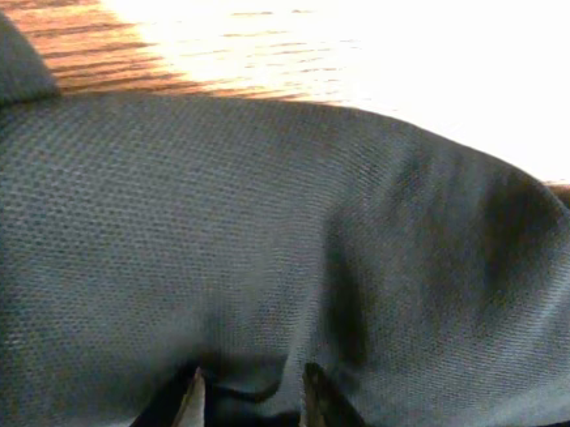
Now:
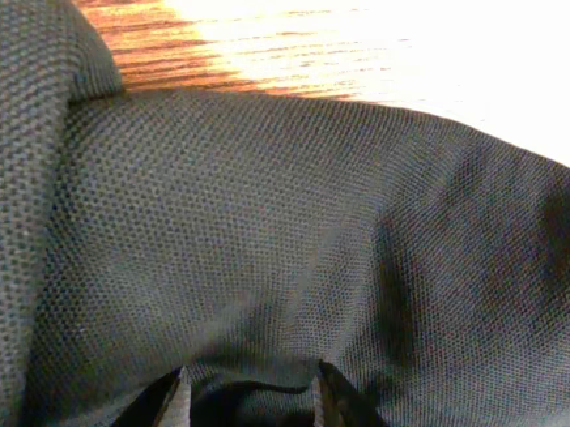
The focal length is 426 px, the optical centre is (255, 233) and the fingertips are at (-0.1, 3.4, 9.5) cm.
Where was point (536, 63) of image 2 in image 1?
[478, 62]
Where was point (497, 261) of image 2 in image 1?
[443, 256]
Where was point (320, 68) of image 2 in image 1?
[266, 69]
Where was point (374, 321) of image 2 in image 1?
[327, 319]
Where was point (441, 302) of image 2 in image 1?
[389, 297]
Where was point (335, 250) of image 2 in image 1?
[285, 250]
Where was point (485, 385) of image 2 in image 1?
[434, 377]
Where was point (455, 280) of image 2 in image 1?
[403, 275]
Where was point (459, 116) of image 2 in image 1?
[404, 116]
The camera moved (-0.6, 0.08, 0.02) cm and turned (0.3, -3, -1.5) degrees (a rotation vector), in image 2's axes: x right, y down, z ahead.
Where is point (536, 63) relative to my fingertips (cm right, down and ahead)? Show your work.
Match in image 1: (478, 62)
Lens distortion: small
Corrected for the turn = (478, 62) rotated by (-0.3, 3, 1.5) degrees = (511, 66)
Shift in x = 511 - 536 = -25 px
Pixels from centre = 511 - 255 = 256 px
Depth = (focal length · move right - pixels from centre · move ahead) / shift = (426 · (-0.6) - 256 · 0.02) / (-25) = (-255.6 - 5.12) / (-25) = -260.72 / (-25) = 10.4 cm
Right of the camera = (x - centre x) · depth / focal length = (536 - 255) · 10.4 / 426 = 6.9 cm
Down from the camera = (y - centre y) · depth / focal length = (63 - 233) · 10.4 / 426 = -4.2 cm
Offset = (right, down, depth) - fingertips = (6.9, -4.2, 10.4) - (-0.1, 3.4, 9.5) = (7.0, -7.6, 0.9) cm
If I closed now, would that point be between the fingertips? no
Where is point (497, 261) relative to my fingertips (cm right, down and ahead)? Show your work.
Match in image 1: (443, 256)
Lens distortion: small
Corrected for the turn = (443, 256) rotated by (-0.3, 3, 1.5) degrees = (470, 264)
Shift in x = 470 - 497 = -27 px
Pixels from centre = 470 - 255 = 215 px
Depth = (focal length · move right - pixels from centre · move ahead) / shift = (426 · (-0.6) - 215 · 0.02) / (-27) = (-255.6 - 4.3) / (-27) = -259.9 / (-27) = 9.6 cm
Right of the camera = (x - centre x) · depth / focal length = (497 - 255) · 9.6 / 426 = 5.5 cm
Down from the camera = (y - centre y) · depth / focal length = (261 - 233) · 9.6 / 426 = 0.6 cm
Offset = (right, down, depth) - fingertips = (5.5, 0.6, 9.6) - (-0.1, 3.4, 9.5) = (5.6, -2.8, 0.1) cm
If I closed now, would that point be between the fingertips? no
